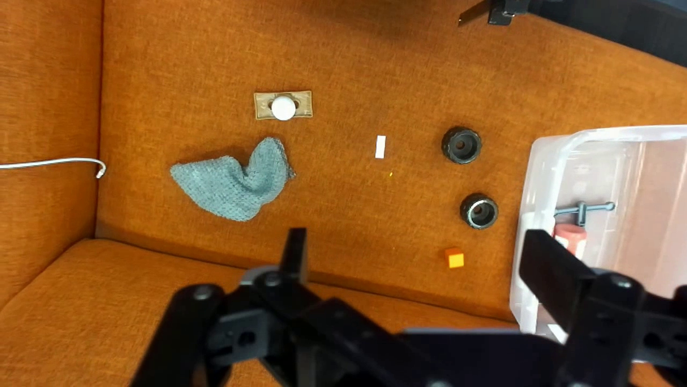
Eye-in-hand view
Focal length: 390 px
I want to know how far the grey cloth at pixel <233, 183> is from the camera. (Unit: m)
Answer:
0.602 m
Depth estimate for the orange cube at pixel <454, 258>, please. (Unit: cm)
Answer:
71.3 cm
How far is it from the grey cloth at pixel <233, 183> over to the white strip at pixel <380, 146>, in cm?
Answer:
24.9 cm
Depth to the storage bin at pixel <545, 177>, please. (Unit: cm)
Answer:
62.6 cm
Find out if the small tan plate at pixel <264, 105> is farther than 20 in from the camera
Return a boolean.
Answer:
true
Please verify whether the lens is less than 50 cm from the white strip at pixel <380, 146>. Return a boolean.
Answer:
false
